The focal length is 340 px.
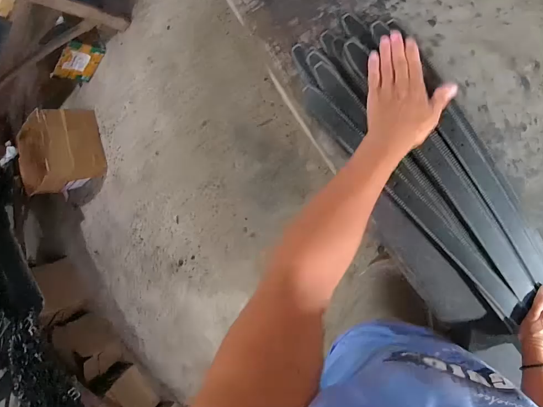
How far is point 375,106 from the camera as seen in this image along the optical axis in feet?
1.416

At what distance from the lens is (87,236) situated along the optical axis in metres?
1.961

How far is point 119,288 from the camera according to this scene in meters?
1.902

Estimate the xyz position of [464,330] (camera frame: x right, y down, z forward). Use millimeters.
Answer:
(323, 241, 502)

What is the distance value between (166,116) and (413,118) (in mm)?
1344

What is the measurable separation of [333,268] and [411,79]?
0.279m

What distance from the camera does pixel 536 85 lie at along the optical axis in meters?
0.387

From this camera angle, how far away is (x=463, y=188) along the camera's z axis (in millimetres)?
440

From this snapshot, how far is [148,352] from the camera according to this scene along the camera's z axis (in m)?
2.044

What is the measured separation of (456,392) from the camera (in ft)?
0.769

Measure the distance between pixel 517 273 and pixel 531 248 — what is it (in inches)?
1.92

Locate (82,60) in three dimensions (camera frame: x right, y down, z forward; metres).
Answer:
(-1.126, -0.711, 1.566)

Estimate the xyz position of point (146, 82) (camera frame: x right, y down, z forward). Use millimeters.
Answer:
(-666, -562, 1556)

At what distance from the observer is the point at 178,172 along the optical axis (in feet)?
5.105

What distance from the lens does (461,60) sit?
1.375 feet
